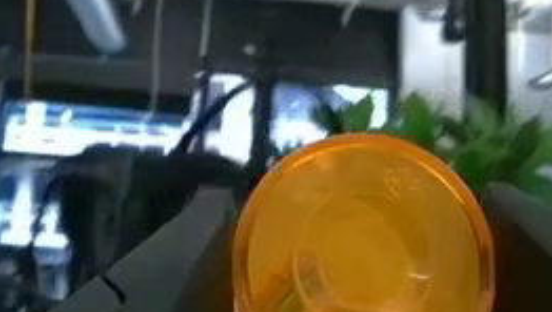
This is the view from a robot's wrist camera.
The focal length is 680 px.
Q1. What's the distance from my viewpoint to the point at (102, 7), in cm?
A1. 410.5 cm

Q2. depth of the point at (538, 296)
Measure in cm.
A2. 8.2 cm

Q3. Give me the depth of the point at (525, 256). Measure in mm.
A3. 86 mm

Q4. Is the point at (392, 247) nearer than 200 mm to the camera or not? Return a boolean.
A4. true

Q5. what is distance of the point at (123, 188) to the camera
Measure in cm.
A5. 33.5 cm

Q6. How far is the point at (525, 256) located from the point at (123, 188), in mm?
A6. 271 mm

